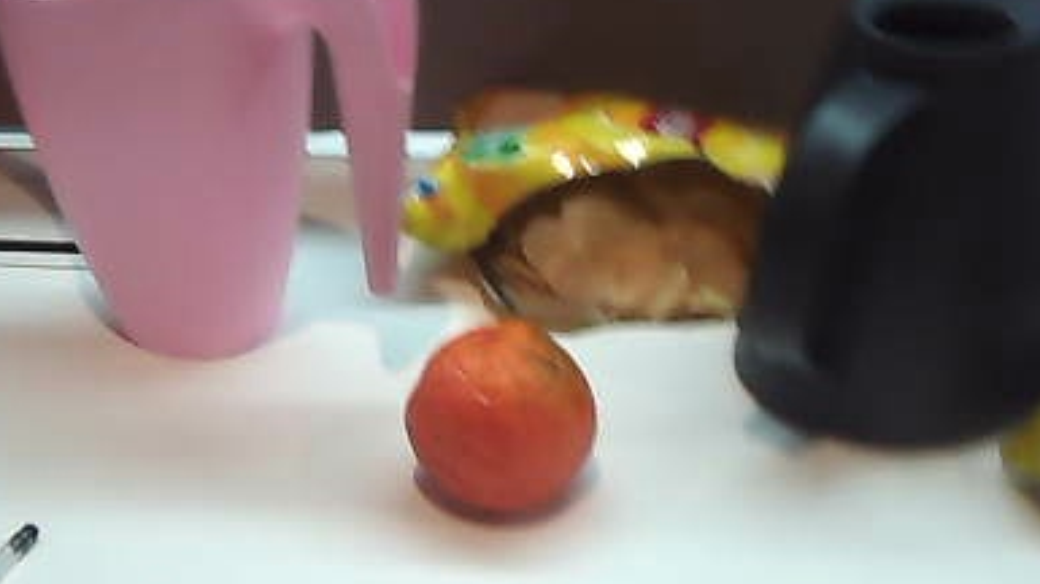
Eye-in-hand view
For the orange, the width is 7.0 centimetres.
